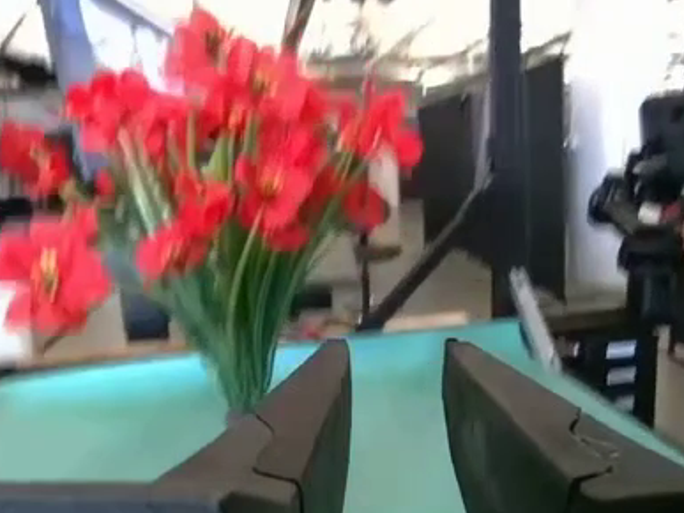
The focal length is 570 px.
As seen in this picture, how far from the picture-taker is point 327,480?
0.074 metres

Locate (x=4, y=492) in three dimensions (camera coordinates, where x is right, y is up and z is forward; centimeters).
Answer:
(-2.1, -1.4, 3.5)

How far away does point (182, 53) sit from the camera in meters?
0.239

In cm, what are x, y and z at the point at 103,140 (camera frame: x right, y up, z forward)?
(-12.9, 6.3, 31.1)

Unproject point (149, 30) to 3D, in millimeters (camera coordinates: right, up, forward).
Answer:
(-459, 537, 1368)

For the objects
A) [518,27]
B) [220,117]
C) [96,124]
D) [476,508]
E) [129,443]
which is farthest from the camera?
[518,27]

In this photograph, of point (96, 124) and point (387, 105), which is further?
point (96, 124)

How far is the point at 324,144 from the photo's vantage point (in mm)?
253

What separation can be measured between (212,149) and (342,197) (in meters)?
0.066

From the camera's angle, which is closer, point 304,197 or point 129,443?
point 304,197

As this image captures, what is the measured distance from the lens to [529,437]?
0.067 meters

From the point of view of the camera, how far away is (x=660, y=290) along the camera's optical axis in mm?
846

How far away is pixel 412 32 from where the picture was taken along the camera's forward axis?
15.943 feet

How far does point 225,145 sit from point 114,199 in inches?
4.06

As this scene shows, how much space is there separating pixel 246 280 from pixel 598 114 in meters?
4.264

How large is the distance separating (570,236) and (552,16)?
5.134ft

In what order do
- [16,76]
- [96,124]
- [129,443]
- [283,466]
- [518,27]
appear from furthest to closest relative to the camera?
[16,76] > [518,27] > [129,443] > [96,124] > [283,466]

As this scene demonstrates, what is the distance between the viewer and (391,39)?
16.044ft

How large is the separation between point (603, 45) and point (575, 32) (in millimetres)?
212

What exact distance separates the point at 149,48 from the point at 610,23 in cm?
355.1

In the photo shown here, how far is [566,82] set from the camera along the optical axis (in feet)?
13.329

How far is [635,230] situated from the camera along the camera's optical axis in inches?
32.93

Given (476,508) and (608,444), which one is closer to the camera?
(608,444)
